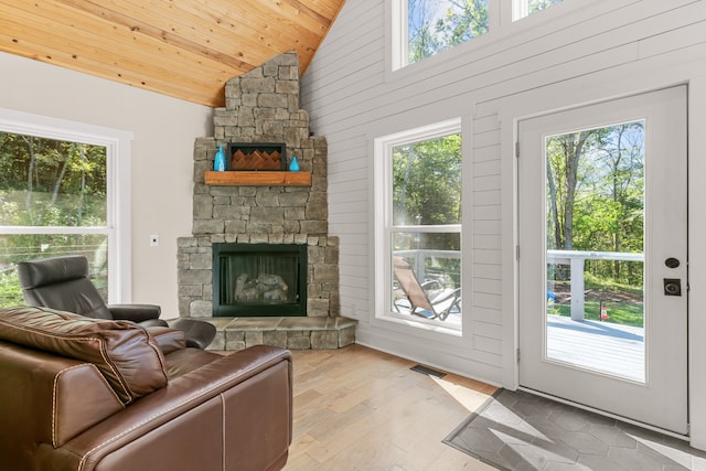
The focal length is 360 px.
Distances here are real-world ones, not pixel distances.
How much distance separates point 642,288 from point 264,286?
3349 millimetres

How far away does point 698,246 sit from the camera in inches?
76.3

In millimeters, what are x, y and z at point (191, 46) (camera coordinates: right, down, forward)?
(-1545, -1804, 3412)

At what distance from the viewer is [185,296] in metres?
3.84

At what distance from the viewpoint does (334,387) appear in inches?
106

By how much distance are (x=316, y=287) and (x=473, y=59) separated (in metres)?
2.63

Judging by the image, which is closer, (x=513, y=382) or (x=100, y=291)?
(x=513, y=382)

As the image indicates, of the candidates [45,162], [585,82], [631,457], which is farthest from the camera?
[45,162]

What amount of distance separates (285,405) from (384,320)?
209 centimetres

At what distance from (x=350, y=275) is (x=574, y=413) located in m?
2.24

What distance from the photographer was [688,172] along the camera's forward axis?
197 cm

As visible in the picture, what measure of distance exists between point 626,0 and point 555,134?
2.67 ft

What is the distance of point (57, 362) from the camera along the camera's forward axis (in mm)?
1003

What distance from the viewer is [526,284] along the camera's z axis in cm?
261

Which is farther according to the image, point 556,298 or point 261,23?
point 261,23

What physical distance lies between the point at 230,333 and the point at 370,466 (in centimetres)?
212

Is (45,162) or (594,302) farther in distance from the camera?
(45,162)

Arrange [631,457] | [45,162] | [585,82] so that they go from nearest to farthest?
[631,457] → [585,82] → [45,162]

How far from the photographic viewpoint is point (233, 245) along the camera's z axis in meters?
3.88

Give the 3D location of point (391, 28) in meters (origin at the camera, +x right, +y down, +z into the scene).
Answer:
(0.36, -1.96, 3.37)

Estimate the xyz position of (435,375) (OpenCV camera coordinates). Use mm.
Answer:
(671, 1143, 2912)

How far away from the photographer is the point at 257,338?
3.51 m

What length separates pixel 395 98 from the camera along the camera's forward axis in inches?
131
